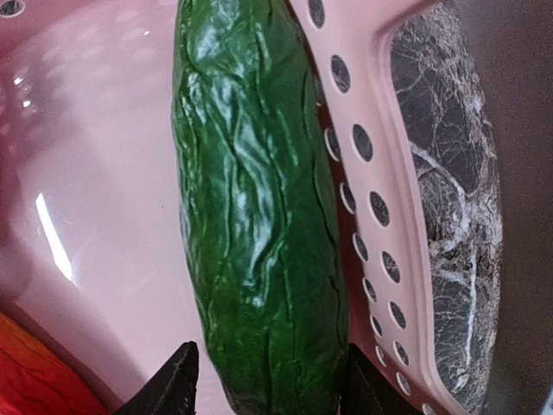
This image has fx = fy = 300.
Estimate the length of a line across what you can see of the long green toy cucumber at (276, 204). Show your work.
Actual span ≈ 3.4 cm
Edge pixels: (181, 216), (335, 198)
Span in pixels = √((335 - 181)² + (216 - 198)²) = 155 px
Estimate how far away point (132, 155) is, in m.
0.09
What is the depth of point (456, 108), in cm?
9.9
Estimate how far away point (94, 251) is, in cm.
9.0
